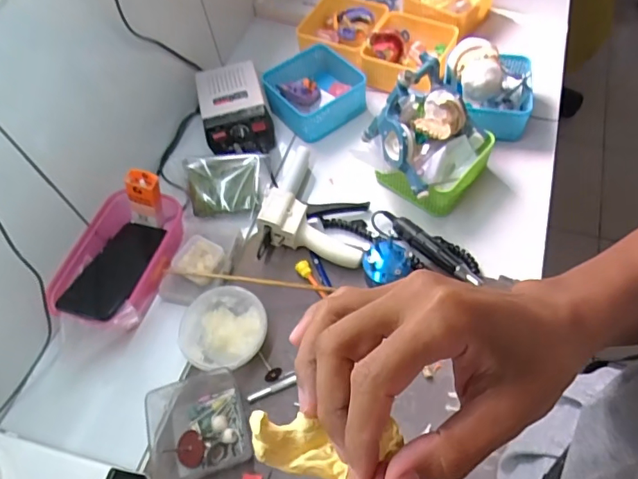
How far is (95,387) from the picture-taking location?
652mm

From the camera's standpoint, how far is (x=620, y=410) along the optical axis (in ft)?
0.948

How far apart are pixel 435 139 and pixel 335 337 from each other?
0.533 meters

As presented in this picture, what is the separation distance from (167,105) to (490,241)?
0.533m

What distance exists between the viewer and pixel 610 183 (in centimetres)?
174.4

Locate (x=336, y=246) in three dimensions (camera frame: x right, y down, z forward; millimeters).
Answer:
(24, 9, 646)

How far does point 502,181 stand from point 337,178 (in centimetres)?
24.6

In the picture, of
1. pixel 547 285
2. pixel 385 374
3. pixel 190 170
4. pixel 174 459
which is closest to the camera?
pixel 385 374

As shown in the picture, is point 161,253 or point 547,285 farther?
point 161,253

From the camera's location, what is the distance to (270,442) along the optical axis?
0.717 feet

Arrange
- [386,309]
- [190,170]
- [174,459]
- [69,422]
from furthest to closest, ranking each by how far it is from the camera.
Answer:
[190,170] > [69,422] > [174,459] > [386,309]

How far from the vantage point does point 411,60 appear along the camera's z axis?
32.03 inches

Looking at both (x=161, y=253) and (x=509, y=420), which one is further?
(x=161, y=253)

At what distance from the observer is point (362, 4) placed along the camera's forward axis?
33.10 inches

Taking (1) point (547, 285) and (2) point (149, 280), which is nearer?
(1) point (547, 285)

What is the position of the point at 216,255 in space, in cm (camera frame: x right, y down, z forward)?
(-13.4, 2.1, 63.7)

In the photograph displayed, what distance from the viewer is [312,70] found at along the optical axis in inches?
32.53

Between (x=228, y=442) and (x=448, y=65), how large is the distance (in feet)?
2.000

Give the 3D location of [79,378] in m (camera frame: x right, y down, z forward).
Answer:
(-0.312, 0.181, 0.646)

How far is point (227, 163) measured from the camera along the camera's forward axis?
0.705m

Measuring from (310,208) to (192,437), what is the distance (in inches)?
12.70

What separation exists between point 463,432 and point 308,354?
0.075m

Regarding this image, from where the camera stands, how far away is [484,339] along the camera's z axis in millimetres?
199
